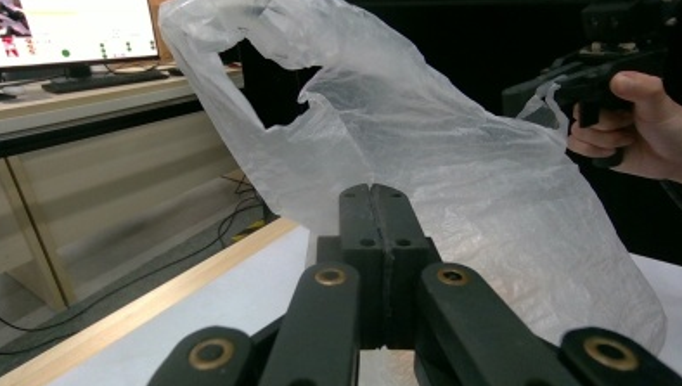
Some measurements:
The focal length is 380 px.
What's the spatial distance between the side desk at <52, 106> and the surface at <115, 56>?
1.8 feet
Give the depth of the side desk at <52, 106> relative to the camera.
3.8 feet
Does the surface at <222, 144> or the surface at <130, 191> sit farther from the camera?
the surface at <222, 144>
